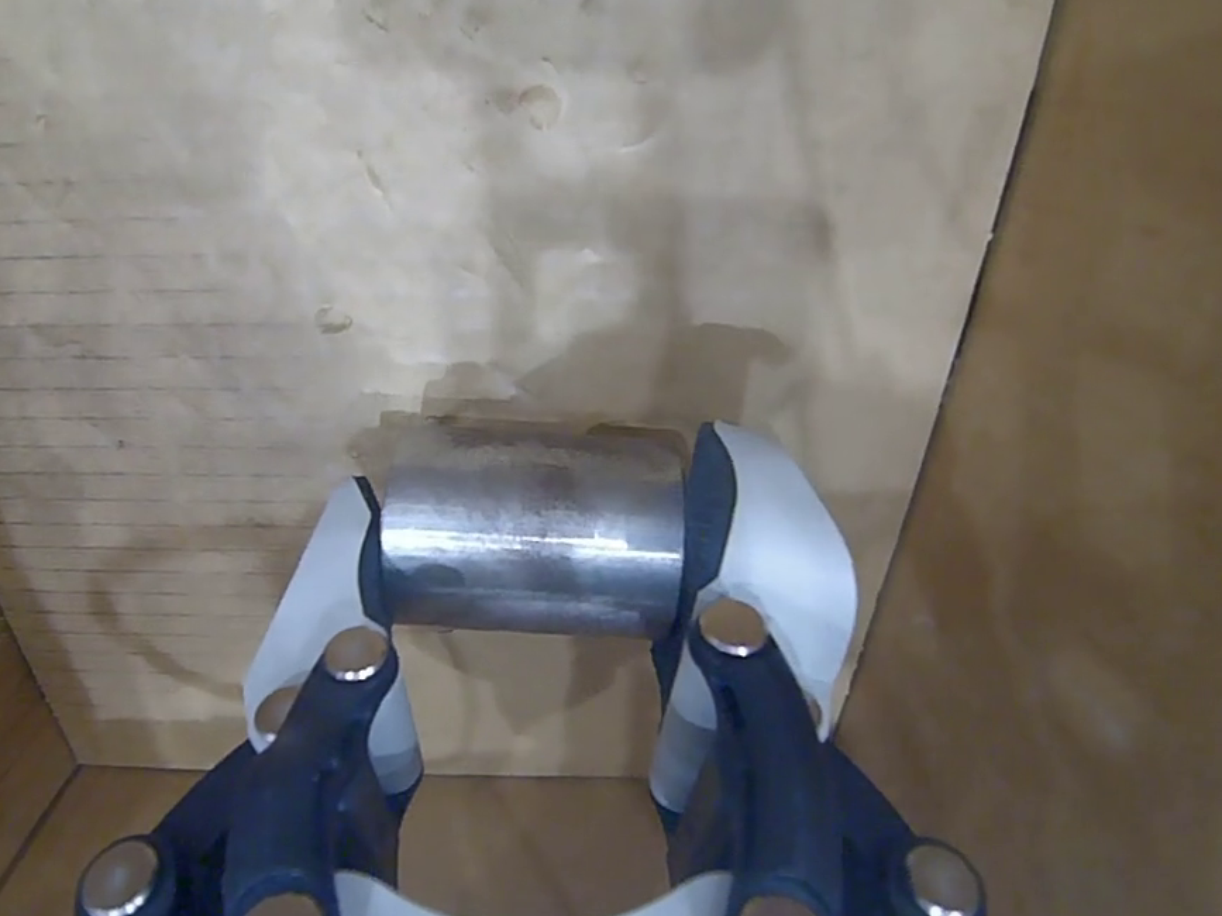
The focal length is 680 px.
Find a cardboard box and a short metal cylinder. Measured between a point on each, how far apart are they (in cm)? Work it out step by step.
Cardboard box: pixel (386, 61), depth ≈ 10.9 cm
Short metal cylinder: pixel (529, 547), depth ≈ 10.8 cm
Difference in the image plane ≈ 8.3 cm
Depth difference = 10.9 - 10.8 = 0.1 cm
Straight-line distance = √(difference in the image plane² + depth difference²) = √(8.3² + 0.1²) = 8.3 cm
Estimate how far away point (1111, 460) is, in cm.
9.7
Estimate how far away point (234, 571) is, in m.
0.164
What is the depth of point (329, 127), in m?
0.114
